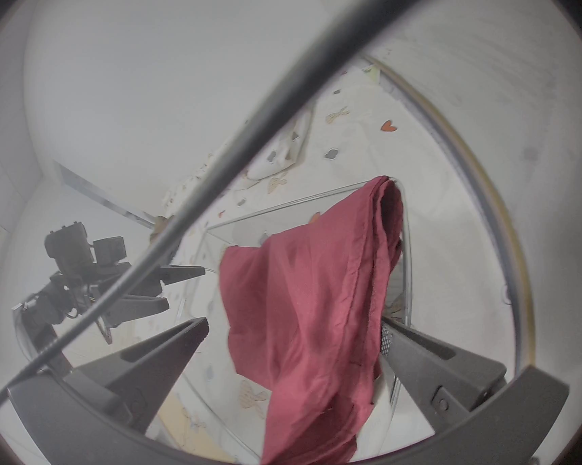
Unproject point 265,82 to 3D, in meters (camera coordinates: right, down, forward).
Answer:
(-0.134, -0.811, 0.767)

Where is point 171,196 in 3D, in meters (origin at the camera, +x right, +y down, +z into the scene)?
(-1.108, -0.336, 1.411)

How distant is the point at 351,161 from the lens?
0.35 metres

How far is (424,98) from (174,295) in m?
1.07

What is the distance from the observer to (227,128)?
3.353 feet

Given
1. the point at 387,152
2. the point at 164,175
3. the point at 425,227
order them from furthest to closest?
the point at 164,175
the point at 387,152
the point at 425,227

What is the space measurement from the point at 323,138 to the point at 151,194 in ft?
7.17

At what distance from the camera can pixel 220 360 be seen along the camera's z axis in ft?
1.12

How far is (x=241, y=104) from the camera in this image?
878mm

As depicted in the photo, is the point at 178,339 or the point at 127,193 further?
the point at 127,193

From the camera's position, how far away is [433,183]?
220mm

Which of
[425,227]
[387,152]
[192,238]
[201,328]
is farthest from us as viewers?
[192,238]

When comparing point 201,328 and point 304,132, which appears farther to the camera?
point 304,132

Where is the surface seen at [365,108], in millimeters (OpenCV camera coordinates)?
(202, -333, 391)

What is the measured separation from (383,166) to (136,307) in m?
0.40

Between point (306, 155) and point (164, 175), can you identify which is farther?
point (164, 175)

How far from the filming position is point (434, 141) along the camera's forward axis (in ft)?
0.78

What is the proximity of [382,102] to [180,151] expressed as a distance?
143.3 cm

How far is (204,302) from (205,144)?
1.14 meters

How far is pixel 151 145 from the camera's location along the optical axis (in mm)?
1126

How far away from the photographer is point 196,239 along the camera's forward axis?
0.76m

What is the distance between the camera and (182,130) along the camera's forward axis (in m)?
1.02

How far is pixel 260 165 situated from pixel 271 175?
4.3 cm
